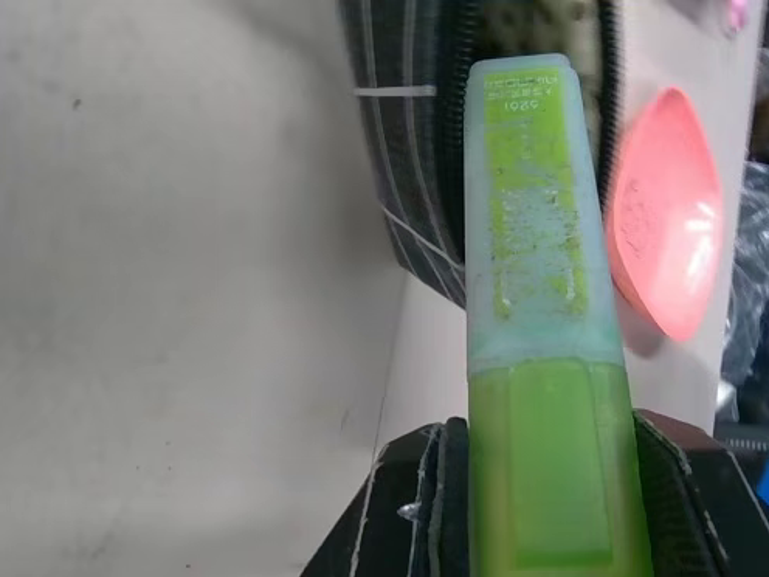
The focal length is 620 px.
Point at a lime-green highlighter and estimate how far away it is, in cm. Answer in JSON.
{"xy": [562, 538], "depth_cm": 7.8}
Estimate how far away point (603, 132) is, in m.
0.15
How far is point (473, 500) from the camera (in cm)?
8.3
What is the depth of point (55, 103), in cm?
15.5
